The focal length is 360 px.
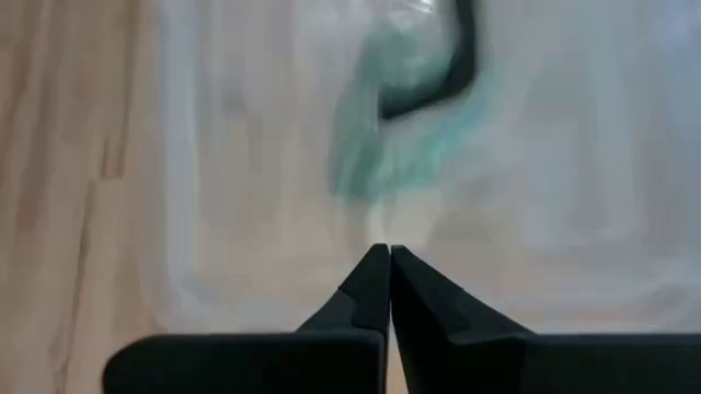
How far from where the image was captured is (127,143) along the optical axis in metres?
0.35

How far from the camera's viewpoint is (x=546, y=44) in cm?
26.8

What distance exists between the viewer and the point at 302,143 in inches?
11.96

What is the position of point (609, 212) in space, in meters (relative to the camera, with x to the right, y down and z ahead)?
(0.174, 0.010, 0.242)

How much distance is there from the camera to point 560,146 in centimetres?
25.5

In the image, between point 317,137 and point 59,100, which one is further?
point 59,100

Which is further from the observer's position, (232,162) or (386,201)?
(232,162)

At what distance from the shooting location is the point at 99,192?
1.145ft

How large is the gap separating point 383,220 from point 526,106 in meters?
0.14

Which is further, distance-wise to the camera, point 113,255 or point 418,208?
point 113,255

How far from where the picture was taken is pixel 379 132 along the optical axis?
288 millimetres

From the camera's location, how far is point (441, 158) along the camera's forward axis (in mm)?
273

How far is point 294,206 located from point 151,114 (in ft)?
0.60

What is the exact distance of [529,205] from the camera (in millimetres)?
254

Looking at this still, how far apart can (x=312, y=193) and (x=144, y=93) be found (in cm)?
21.5

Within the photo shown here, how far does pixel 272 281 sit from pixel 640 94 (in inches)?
12.09

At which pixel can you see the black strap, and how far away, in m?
(455, 76), 0.281 m

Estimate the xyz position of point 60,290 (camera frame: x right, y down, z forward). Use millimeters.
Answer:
(-286, 89, 340)
